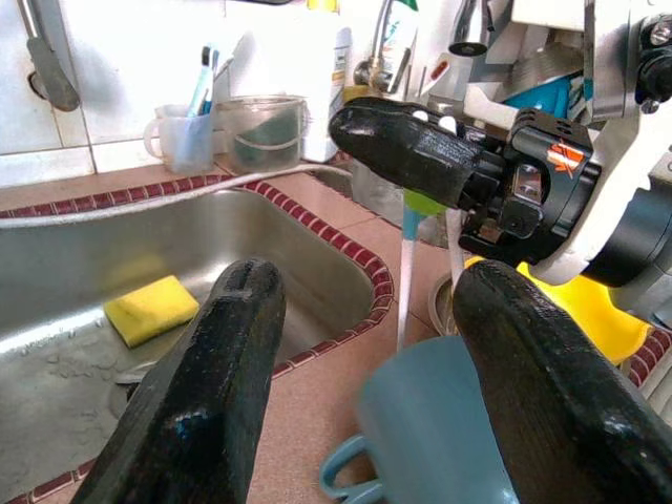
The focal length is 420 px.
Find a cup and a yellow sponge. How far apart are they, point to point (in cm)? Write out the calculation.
Cup: at (185, 137), depth ≈ 52.7 cm
Yellow sponge: at (150, 310), depth ≈ 51.6 cm
Gap across the image ≈ 22.0 cm
Depth gap = 52.7 − 51.6 = 1.1 cm
Distance = √(gap across the image² + depth gap²) = √(22.0² + 1.1²) = 22.0 cm
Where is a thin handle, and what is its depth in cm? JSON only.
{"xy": [358, 445], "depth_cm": 22.1}
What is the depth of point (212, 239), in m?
0.573
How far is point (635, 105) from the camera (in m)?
0.133
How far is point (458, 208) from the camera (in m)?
0.172
